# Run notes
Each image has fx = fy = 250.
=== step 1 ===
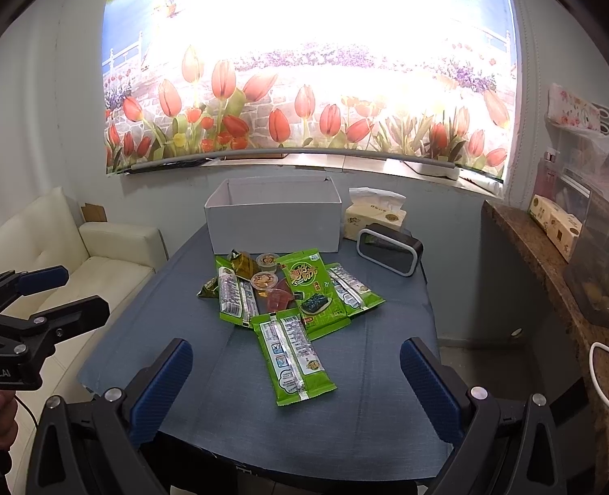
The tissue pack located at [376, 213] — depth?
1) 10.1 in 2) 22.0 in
2) 22.0 in
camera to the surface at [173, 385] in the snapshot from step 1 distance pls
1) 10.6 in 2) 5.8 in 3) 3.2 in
3) 3.2 in
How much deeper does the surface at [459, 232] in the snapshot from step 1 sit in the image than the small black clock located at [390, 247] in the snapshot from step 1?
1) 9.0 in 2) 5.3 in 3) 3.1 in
1) 9.0 in
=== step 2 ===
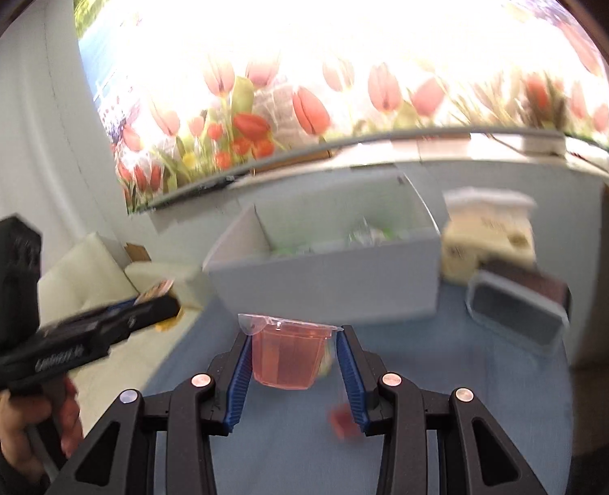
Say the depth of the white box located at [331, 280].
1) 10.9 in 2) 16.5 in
1) 10.9 in
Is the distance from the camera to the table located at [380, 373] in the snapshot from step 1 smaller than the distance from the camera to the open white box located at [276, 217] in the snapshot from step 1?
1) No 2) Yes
2) Yes
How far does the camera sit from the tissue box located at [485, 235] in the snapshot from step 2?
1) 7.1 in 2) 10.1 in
2) 10.1 in
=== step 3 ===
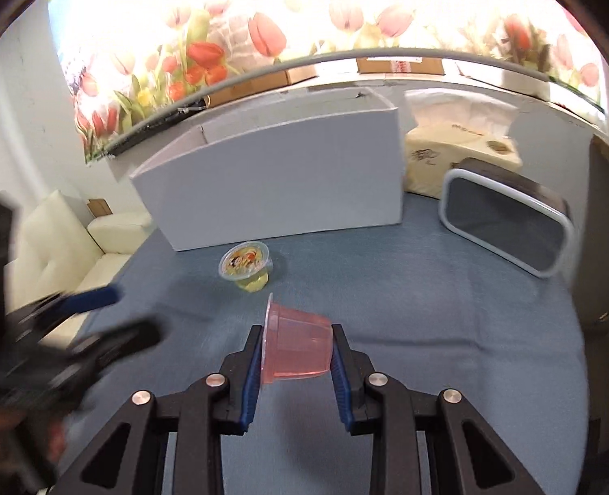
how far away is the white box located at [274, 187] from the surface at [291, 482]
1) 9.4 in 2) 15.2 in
1) 9.4 in
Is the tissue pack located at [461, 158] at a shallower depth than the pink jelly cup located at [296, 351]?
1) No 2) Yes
1) No
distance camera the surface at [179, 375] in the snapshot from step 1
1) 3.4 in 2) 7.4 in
1) 3.4 in
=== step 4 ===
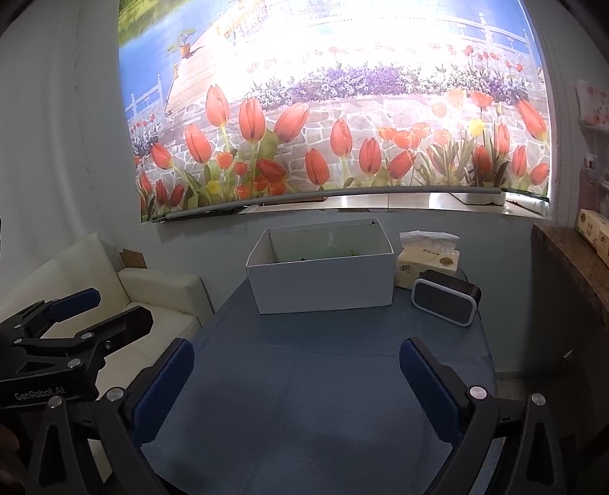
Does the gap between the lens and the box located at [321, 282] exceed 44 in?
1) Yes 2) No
2) No
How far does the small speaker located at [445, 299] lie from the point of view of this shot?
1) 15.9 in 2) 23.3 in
1) 15.9 in
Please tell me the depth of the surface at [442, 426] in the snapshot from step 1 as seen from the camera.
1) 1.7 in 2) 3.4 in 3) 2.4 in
3) 2.4 in
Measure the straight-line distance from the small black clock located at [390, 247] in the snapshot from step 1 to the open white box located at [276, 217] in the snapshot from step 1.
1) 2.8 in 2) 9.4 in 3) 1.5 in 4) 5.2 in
2) 9.4 in
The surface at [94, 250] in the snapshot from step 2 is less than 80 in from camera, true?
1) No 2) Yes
2) Yes
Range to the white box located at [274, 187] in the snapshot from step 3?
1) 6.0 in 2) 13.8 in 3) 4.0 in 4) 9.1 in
4) 9.1 in
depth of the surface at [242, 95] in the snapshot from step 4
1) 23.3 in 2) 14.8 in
1) 23.3 in
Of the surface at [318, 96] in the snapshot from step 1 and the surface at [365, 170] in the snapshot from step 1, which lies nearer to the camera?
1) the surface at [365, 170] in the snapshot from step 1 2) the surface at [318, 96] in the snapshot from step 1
2) the surface at [318, 96] in the snapshot from step 1
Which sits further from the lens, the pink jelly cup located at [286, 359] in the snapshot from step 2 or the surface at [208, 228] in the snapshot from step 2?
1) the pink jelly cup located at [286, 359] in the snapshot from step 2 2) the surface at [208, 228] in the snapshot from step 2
2) the surface at [208, 228] in the snapshot from step 2
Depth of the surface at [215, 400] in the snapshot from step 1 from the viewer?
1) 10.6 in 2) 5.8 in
1) 10.6 in
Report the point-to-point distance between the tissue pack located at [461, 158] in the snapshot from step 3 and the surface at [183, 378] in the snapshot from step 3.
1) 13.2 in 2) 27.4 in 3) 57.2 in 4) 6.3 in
1) 13.2 in
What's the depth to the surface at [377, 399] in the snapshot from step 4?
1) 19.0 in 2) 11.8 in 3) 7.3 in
2) 11.8 in
